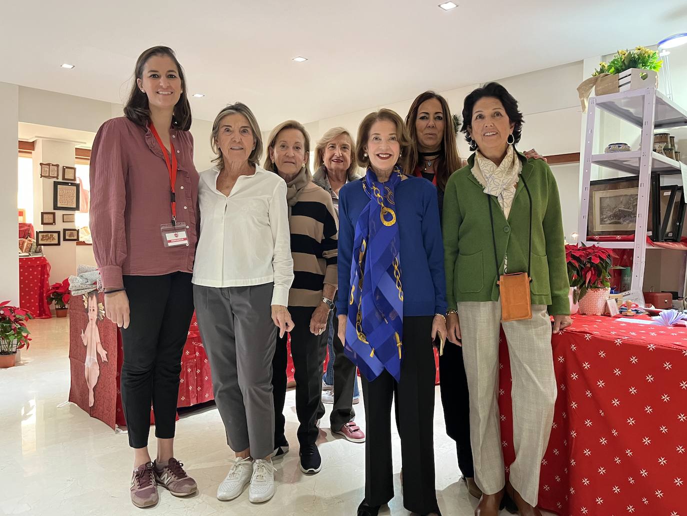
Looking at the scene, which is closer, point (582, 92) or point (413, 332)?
point (413, 332)

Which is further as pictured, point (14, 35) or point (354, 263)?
point (14, 35)

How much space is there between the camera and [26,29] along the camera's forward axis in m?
4.28

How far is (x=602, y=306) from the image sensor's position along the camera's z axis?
2.18 metres

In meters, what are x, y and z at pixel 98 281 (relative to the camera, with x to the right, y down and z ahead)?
(-1.47, 0.14, 2.92)

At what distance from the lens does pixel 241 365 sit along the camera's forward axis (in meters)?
2.01

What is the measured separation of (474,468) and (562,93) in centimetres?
464

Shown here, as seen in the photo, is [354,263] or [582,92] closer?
[354,263]

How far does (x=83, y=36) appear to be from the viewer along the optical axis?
4.44 metres

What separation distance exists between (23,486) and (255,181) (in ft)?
5.57

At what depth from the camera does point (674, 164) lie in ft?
9.62

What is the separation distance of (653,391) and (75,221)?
352 inches

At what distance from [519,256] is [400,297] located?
436mm

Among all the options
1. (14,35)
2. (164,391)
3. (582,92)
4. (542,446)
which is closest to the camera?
(542,446)

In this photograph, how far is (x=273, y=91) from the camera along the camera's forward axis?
20.3 ft

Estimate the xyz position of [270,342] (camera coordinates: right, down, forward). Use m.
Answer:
(-0.30, 0.35, 2.04)

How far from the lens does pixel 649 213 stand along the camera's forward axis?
115 inches

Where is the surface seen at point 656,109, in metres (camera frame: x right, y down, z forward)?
(1.99, -0.94, 3.11)

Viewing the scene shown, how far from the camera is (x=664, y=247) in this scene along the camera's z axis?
9.50 feet

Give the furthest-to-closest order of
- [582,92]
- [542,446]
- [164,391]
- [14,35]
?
1. [14,35]
2. [582,92]
3. [164,391]
4. [542,446]

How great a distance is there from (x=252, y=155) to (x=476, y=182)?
3.14 ft

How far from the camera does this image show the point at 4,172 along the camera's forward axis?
553 cm

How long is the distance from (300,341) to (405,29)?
319 cm
